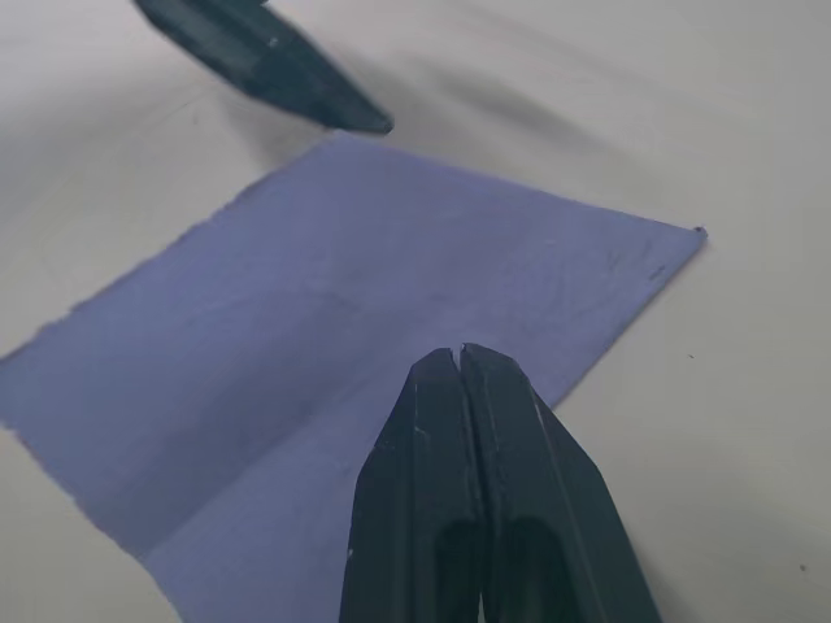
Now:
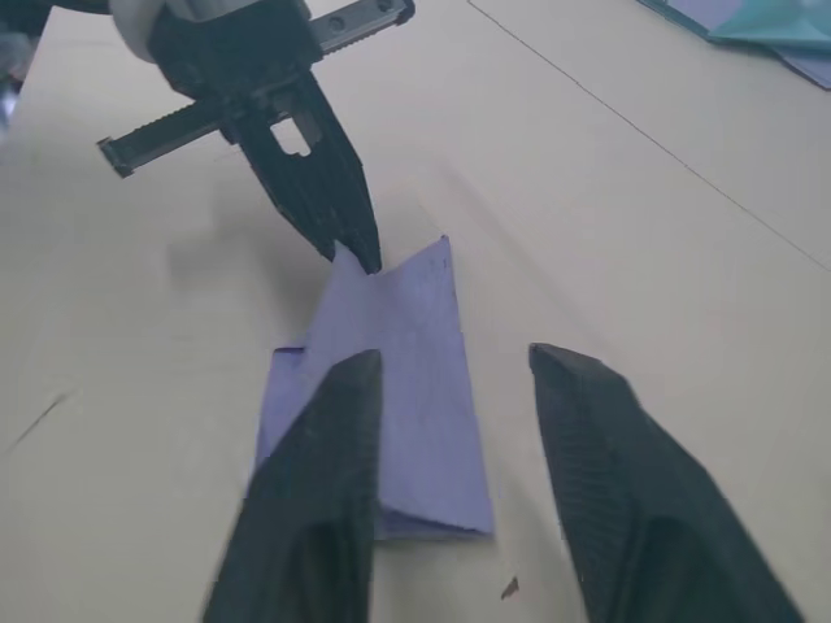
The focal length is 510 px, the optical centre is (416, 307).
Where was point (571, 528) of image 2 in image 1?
on the gripper
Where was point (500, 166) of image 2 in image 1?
[509, 31]
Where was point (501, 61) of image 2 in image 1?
out of view
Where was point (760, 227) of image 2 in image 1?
out of view
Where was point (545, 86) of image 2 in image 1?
out of view
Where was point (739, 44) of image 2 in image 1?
out of view
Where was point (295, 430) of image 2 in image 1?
on the gripper
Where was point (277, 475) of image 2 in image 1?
on the gripper
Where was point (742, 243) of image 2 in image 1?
out of view
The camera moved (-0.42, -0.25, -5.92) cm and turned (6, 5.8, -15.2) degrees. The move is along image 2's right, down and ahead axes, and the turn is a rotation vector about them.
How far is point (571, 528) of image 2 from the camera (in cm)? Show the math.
In image 1: it moves with the camera, so can't triangulate
Depth ≈ 7.9 cm
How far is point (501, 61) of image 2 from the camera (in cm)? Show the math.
In image 1: out of view, so can't triangulate
Depth ≈ 38.0 cm
